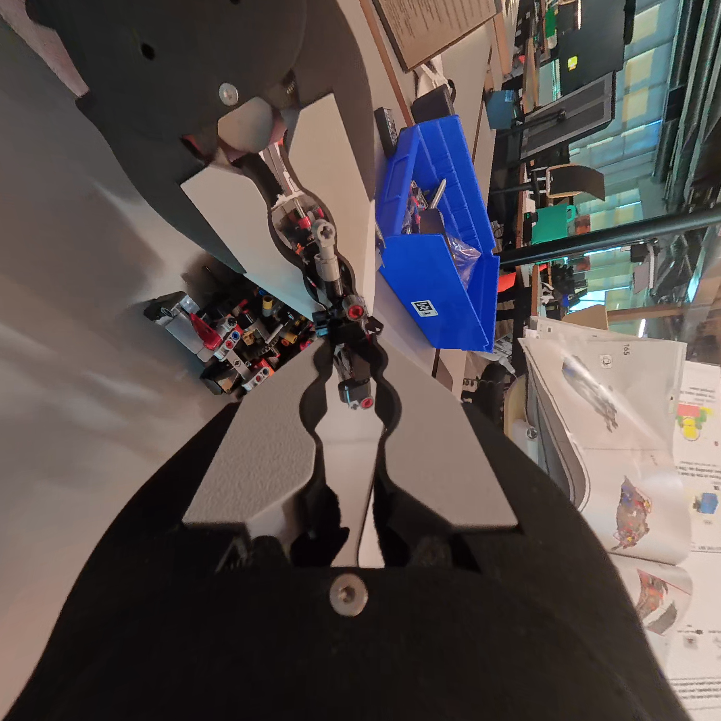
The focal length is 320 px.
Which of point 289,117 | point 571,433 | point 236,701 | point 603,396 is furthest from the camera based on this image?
point 603,396

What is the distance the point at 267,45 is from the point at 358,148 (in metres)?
0.042

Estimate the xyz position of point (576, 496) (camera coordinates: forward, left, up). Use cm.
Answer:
(30.5, -20.1, -12.8)

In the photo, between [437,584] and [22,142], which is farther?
[22,142]

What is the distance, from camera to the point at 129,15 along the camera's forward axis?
94mm

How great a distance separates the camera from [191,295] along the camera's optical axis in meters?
0.228

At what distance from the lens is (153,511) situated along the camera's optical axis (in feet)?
0.206

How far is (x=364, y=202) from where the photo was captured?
5.68 inches

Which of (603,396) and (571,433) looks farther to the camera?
(603,396)

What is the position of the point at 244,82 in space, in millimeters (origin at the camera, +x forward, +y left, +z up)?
(109, 38, 91)

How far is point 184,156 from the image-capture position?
0.388ft

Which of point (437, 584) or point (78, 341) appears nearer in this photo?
point (437, 584)

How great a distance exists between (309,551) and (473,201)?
0.557m

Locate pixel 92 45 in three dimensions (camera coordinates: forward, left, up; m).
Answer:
(0.096, 0.079, 0.092)

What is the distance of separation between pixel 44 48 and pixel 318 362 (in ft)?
0.575

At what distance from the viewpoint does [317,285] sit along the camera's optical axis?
6.04 inches

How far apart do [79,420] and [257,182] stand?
0.513 ft

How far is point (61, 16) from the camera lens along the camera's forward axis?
91 millimetres

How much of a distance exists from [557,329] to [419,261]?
183 millimetres

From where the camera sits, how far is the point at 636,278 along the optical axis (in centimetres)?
200.6

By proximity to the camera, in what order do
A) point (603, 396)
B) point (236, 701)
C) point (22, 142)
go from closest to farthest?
point (236, 701), point (22, 142), point (603, 396)

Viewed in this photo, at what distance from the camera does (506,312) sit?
250.6 centimetres

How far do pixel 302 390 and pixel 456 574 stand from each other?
62 millimetres
